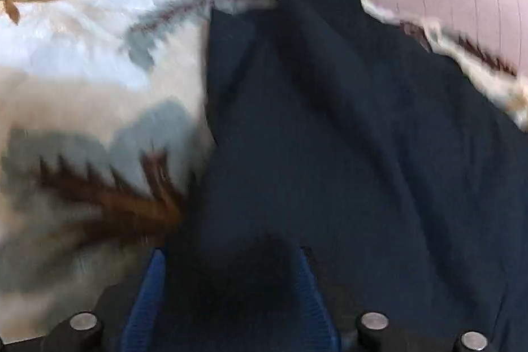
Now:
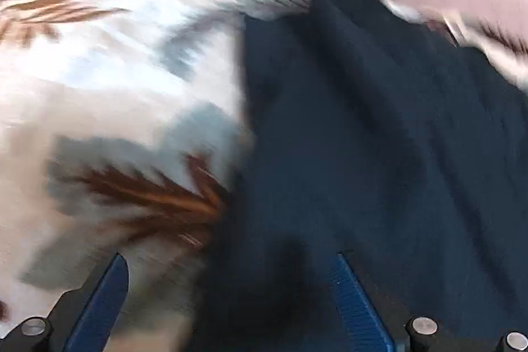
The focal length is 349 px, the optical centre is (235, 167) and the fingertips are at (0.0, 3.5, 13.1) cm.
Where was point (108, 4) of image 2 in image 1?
out of view
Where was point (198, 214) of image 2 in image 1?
[152, 220]
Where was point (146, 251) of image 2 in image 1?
[98, 256]
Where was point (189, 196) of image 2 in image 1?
[144, 200]
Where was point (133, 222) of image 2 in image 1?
[85, 224]
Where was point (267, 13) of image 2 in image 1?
[238, 4]
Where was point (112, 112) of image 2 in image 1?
[71, 104]
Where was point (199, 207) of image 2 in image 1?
[153, 211]
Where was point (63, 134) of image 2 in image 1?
[19, 126]
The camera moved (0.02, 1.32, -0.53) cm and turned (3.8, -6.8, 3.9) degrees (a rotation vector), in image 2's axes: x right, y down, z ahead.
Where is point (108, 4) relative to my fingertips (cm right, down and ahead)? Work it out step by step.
In image 1: out of view, so can't triangulate
Depth ≈ 20.8 cm
Right of the camera ≈ -8.7 cm
Down from the camera ≈ -11.1 cm
Offset = (right, down, depth) − fingertips = (-8.7, -11.1, 20.8) − (0.0, 3.5, 13.1) = (-8.7, -14.6, 7.7) cm
Is that point where the fingertips would close? no
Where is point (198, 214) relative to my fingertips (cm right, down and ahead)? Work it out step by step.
In image 1: (152, 220)
Lens distortion: small
Without the rotation = (152, 220) rotated by (-3.8, 6.8, -3.9) degrees = (198, 247)
Disparity in y = 247 − 214 = 33 px
Pixels from centre = 247 − 167 = 80 px
Depth = (focal length × move down − pixels from centre × move ahead) ÷ disparity = (349 × 1.32 − 80 × (-0.53)) ÷ 33 = (460.68 − (-42.4)) ÷ 33 = 503.08 ÷ 33 = 15.2 cm
Right of the camera = (x − centre x) × depth ÷ focal length = (198 − 235) × 15.2 ÷ 349 = -1.6 cm
Down from the camera = (y − centre y) × depth ÷ focal length = (214 − 167) × 15.2 ÷ 349 = 2.0 cm
Offset = (right, down, depth) − fingertips = (-1.6, 2.0, 15.2) − (0.0, 3.5, 13.1) = (-1.6, -1.5, 2.1) cm
Is that point where the fingertips would close? no
